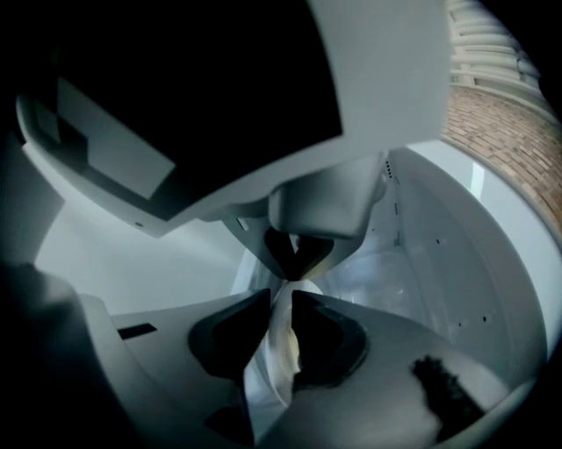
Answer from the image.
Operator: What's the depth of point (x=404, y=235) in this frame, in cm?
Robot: 20.9 centimetres
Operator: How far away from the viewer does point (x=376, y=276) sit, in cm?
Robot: 24.8 centimetres
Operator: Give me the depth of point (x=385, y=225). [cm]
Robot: 21.9 centimetres
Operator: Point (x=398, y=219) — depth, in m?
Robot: 0.195 metres
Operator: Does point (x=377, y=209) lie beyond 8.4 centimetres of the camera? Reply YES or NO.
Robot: YES
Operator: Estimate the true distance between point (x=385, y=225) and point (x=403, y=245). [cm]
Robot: 7.8 centimetres
